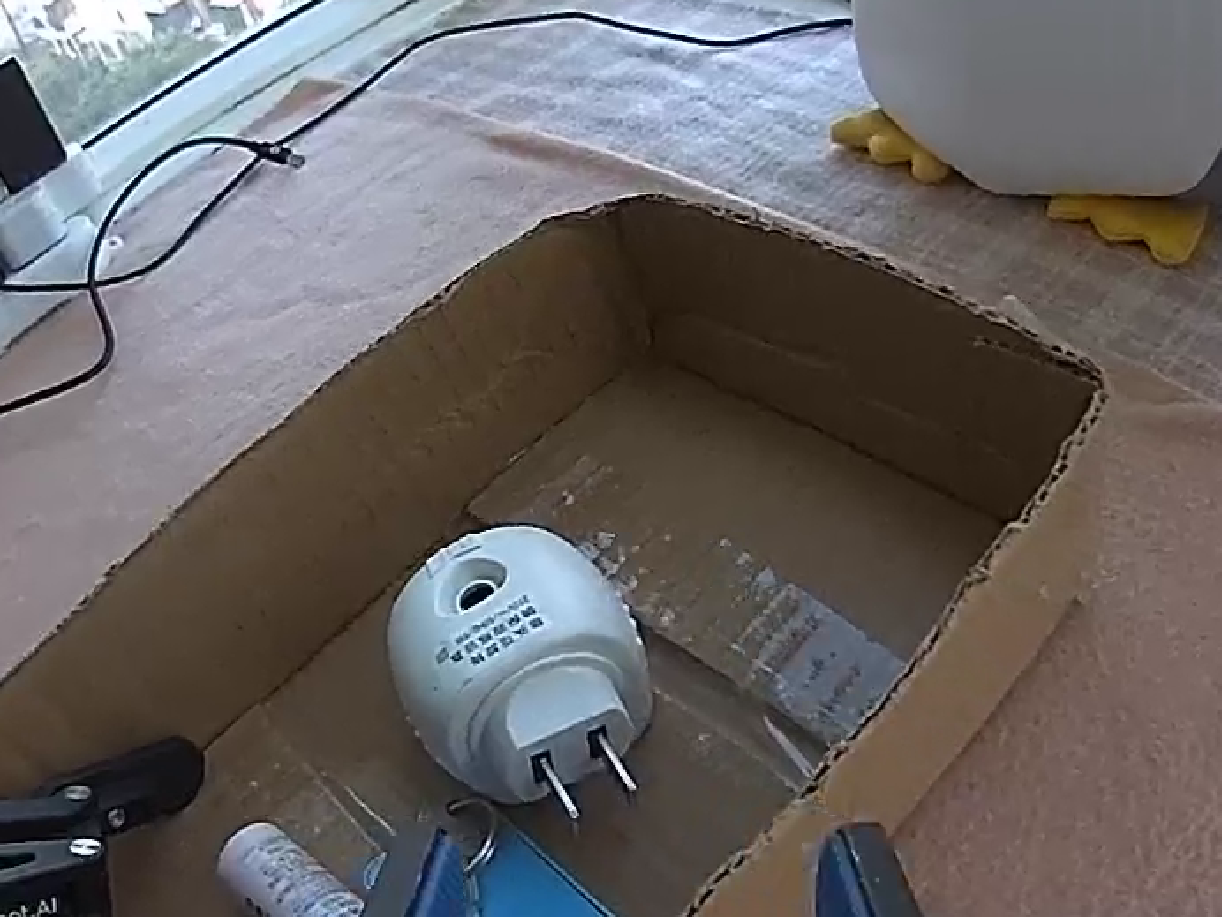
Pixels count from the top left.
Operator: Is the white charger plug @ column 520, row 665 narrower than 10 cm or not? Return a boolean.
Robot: True
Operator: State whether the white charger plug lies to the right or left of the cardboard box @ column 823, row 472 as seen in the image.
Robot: Left
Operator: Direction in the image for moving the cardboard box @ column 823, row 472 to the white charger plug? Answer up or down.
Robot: Down
